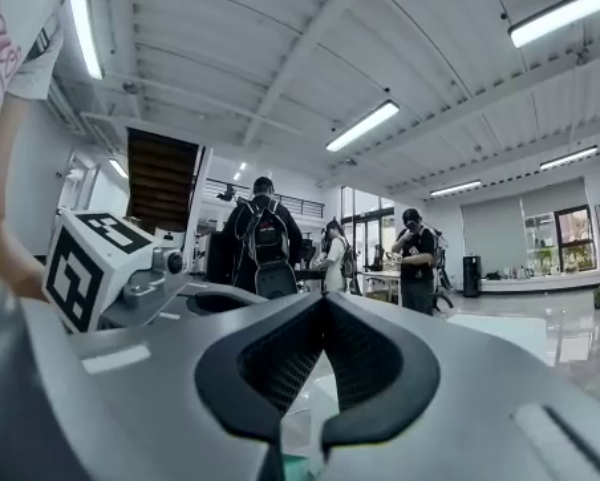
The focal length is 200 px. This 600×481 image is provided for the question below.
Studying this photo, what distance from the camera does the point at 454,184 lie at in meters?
3.402

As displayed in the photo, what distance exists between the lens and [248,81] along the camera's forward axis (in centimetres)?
180.7

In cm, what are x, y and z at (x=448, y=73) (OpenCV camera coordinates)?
(144.2, -162.0, 121.9)

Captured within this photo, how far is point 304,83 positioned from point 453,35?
5.100ft

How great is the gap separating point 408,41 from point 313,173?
277.5 cm

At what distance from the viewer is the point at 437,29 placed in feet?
2.711

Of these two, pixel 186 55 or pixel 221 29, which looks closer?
pixel 221 29

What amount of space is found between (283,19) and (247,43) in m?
0.438

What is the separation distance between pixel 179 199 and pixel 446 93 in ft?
16.065

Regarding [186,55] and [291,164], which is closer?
[186,55]

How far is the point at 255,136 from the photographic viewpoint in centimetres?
294.5

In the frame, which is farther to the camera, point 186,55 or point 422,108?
point 422,108

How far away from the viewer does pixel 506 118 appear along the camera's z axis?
149.2cm

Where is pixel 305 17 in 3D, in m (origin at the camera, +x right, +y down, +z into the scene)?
(-0.028, -1.744, 1.014)

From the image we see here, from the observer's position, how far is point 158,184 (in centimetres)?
351.9

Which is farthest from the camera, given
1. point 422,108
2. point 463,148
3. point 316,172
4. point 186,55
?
point 316,172

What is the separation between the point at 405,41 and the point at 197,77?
7.389 ft

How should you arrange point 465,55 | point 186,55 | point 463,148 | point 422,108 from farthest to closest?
point 463,148 > point 422,108 > point 186,55 > point 465,55

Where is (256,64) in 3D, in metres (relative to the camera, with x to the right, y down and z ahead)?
(-0.508, -1.742, 1.564)

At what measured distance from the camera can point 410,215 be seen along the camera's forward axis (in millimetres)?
1739

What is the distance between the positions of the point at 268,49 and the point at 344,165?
2599mm

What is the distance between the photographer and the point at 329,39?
119.2 centimetres

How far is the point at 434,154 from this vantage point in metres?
2.763
